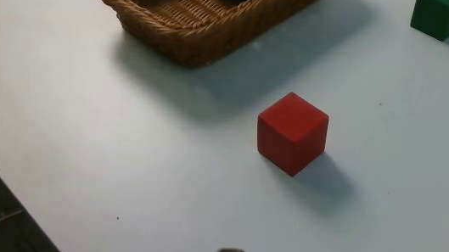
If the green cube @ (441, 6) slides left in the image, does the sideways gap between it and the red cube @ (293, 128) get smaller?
Yes.
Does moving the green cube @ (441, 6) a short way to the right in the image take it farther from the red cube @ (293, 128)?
Yes.
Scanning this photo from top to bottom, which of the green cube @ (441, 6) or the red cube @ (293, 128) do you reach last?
The red cube.
